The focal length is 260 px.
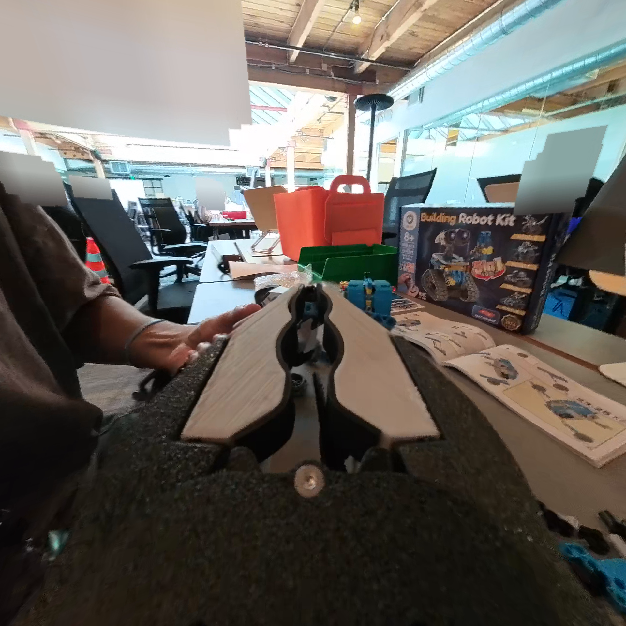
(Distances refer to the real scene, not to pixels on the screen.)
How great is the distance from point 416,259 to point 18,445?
70.8 cm

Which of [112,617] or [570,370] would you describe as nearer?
[112,617]

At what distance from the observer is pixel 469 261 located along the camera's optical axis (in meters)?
0.537

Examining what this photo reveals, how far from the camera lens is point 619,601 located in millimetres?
152

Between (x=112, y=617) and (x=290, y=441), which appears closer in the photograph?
(x=112, y=617)

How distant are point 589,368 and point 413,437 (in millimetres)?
508

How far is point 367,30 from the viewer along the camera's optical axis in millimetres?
4041

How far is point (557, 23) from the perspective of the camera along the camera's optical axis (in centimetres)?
299.0

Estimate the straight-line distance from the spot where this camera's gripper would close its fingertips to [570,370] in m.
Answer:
0.454

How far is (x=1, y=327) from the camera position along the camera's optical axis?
21.4 cm

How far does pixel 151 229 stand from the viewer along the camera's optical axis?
3054mm

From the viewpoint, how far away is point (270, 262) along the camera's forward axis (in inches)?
44.37

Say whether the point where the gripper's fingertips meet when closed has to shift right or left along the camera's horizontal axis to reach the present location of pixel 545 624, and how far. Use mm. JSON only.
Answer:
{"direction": "right", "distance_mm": 33}

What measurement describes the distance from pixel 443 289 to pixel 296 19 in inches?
205.23

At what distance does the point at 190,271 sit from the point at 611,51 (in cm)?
494.7

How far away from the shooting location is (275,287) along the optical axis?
0.262m

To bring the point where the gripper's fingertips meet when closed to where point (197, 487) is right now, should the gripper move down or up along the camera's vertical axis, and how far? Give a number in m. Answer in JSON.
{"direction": "down", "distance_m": 0.049}

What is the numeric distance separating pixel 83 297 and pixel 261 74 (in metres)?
5.656

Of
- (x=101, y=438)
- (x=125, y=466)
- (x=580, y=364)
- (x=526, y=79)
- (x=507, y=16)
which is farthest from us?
(x=526, y=79)

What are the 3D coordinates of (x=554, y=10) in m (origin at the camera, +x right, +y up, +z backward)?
(2.749, 3.451, -2.994)

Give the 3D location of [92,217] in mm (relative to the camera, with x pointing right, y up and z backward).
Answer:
(-915, 398, -1091)

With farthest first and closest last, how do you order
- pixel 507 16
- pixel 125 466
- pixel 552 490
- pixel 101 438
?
pixel 507 16
pixel 101 438
pixel 552 490
pixel 125 466

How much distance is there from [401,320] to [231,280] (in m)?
0.570

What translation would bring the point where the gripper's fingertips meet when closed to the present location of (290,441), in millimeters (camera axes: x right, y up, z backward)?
(-22, -146, -116)

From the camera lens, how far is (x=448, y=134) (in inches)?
188.05

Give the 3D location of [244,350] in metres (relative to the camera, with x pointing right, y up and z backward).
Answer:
(-0.023, -0.013, -0.089)

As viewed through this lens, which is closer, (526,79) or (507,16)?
(507,16)
